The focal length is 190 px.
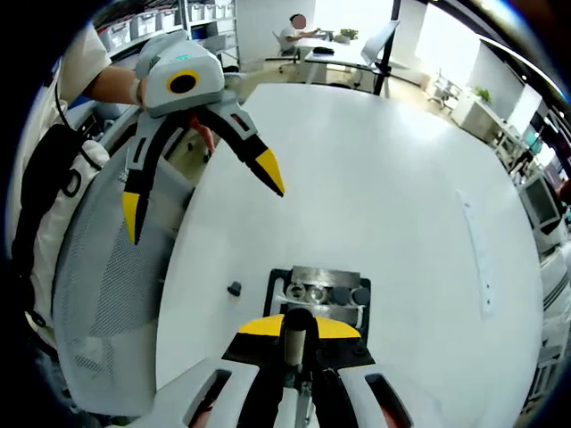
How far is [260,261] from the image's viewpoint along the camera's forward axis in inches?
10.08

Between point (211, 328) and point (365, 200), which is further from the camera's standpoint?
point (365, 200)

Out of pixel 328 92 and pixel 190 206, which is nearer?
pixel 190 206

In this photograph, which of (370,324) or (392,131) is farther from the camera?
(392,131)

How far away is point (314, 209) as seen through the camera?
0.974 ft

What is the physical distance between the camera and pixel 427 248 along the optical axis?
0.270m

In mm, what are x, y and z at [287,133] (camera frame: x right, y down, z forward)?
(-16, -211, 387)

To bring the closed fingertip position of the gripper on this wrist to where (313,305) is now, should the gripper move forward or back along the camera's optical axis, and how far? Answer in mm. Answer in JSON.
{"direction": "forward", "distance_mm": 62}

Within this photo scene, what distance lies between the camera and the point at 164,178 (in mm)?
262

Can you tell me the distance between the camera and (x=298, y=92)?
502mm

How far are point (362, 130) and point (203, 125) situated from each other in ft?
1.251

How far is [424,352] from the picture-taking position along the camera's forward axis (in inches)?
7.55

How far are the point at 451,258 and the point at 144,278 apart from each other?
0.538 m

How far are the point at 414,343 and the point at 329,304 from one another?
0.167m

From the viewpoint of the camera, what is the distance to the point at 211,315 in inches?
8.63

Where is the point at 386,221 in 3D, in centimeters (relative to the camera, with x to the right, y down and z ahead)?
(15.3, -1.0, 29.1)

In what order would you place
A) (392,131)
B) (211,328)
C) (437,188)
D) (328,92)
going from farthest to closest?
1. (328,92)
2. (392,131)
3. (437,188)
4. (211,328)

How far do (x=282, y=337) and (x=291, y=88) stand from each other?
0.682 meters

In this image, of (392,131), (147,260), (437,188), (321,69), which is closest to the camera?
(147,260)

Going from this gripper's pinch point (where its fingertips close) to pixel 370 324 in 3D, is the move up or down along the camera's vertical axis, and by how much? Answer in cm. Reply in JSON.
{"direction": "down", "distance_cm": 6.9}

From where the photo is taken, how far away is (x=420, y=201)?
1.031ft

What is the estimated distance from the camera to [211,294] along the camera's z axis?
9.13 inches

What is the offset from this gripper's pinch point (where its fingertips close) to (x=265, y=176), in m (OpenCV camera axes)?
(-0.033, -0.112, 0.057)

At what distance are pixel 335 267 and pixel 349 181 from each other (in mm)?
162

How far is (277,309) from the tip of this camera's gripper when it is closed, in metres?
0.112

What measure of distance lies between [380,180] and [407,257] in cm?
15.5

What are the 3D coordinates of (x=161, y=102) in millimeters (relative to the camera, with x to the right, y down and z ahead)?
(-117, -110, 107)
